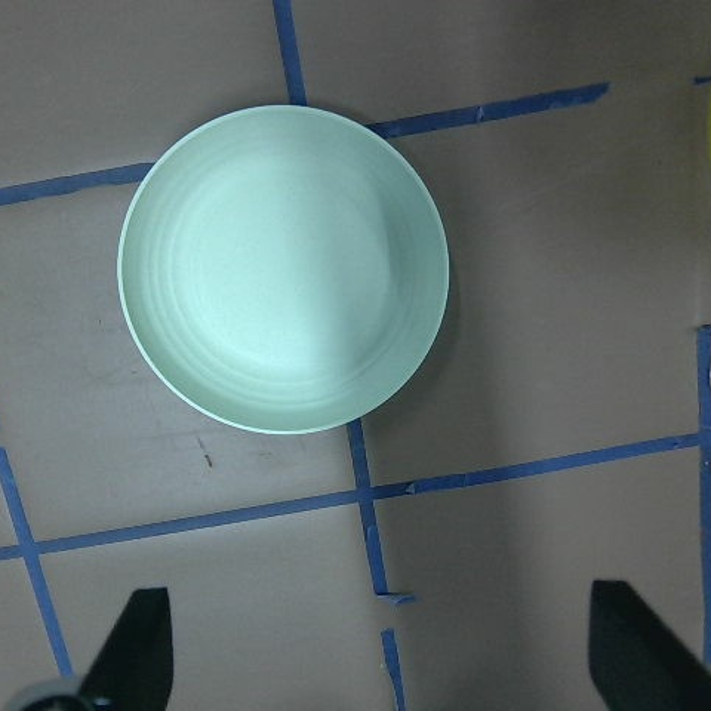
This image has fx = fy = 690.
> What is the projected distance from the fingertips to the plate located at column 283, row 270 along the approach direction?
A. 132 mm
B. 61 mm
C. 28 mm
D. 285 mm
D.
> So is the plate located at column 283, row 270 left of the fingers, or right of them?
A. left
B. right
A.
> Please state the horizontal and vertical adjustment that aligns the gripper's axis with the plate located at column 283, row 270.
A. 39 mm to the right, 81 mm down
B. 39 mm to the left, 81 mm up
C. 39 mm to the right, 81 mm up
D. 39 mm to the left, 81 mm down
B.
